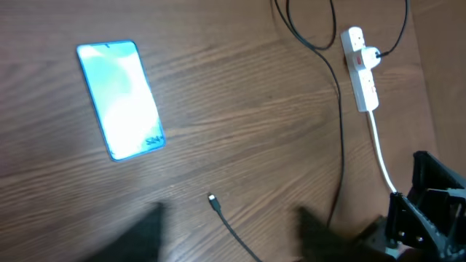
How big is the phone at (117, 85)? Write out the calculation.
Actual span ≈ 15.5 cm
Edges: (105, 43), (139, 154)
Span in the image = sqrt((139 - 105)^2 + (154 - 43)^2) = 116 px
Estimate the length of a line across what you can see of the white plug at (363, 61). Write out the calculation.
Actual span ≈ 20.3 cm
Edges: (355, 27), (375, 107)
Span in the image = sqrt((375 - 355)^2 + (107 - 27)^2) = 82 px
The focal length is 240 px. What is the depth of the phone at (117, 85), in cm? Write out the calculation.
Distance from the camera = focal length * actual span / span in the image = 240 * 15.5 / 116 = 32.1 cm
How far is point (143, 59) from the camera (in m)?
0.34
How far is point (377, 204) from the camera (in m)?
0.61
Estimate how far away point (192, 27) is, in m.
0.39
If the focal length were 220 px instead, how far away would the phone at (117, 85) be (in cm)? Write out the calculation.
Distance from the camera = focal length * actual span / span in the image = 220 * 15.5 / 116 = 29.4 cm
